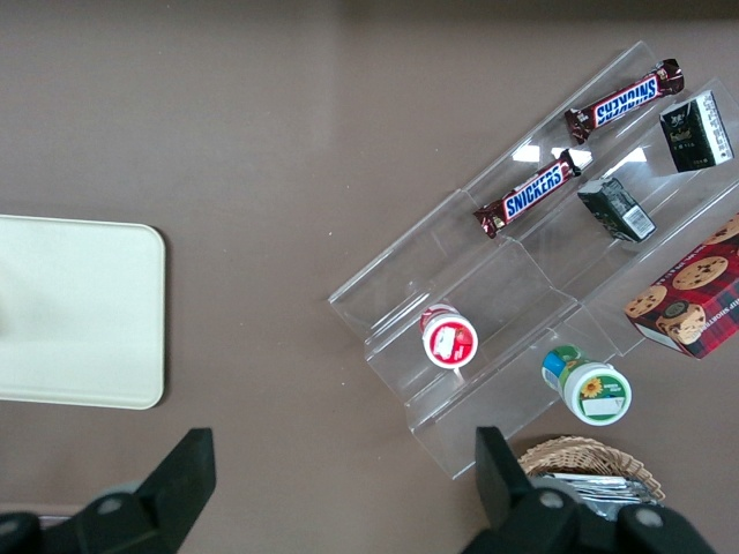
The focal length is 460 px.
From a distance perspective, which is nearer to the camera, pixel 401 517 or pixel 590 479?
pixel 590 479

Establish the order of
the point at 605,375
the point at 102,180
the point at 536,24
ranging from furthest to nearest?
1. the point at 102,180
2. the point at 536,24
3. the point at 605,375

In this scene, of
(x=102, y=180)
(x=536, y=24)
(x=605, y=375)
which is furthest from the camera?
(x=102, y=180)

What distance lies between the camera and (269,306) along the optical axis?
620 millimetres

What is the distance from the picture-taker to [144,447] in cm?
65.5

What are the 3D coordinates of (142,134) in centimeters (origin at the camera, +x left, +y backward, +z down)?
(30.6, -60.2, -18.2)

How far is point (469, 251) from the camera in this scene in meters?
0.599

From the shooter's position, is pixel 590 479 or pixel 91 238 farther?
pixel 91 238

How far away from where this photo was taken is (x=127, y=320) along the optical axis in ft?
2.066

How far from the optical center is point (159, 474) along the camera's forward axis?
0.115 m

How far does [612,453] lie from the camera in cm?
58.3

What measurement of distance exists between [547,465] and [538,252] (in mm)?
275

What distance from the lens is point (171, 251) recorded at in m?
0.618

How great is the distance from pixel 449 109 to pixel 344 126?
135 mm

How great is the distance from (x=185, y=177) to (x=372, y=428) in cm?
42.2

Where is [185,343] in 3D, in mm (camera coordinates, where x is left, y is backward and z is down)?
(263, -632, 96)

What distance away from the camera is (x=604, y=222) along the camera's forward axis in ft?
1.763

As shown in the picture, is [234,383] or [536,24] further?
[234,383]

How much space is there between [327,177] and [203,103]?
0.605 feet

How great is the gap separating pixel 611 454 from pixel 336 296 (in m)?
0.403

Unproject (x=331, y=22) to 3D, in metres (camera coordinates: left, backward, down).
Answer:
(0.056, -0.573, -0.313)

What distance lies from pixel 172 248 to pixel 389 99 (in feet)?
1.140

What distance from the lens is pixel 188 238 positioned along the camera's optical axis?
61.4 centimetres
